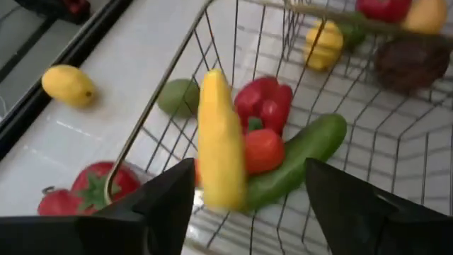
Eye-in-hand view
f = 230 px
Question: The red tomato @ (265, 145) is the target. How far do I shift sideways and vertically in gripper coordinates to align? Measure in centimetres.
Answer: right: 2.4 cm; down: 3.4 cm

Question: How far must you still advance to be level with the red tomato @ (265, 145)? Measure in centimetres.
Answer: 10.6 cm

